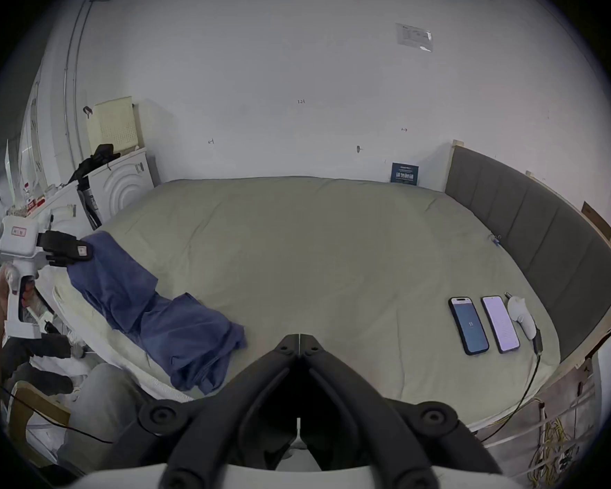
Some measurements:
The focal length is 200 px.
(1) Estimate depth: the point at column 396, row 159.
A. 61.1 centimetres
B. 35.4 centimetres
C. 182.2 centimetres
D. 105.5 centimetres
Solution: D
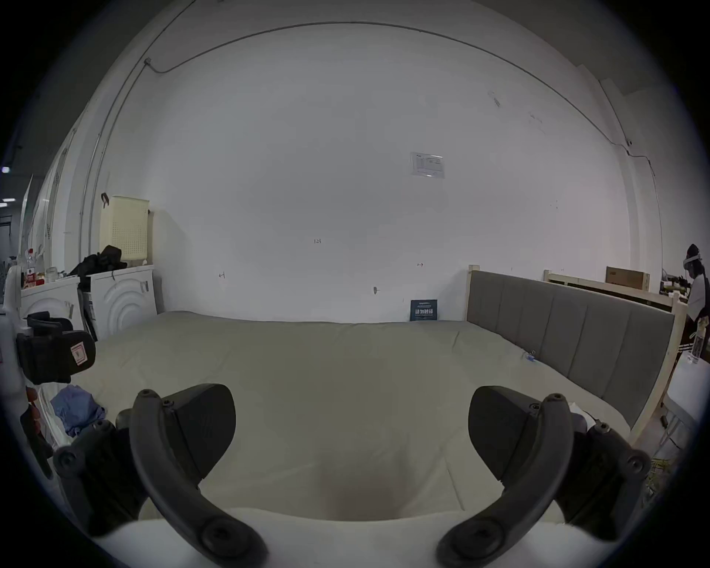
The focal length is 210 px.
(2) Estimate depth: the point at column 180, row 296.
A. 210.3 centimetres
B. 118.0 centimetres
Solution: B
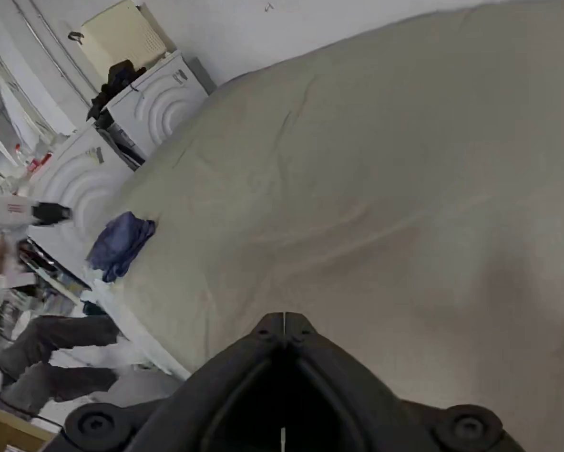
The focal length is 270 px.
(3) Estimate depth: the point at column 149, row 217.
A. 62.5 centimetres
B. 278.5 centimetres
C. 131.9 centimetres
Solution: A
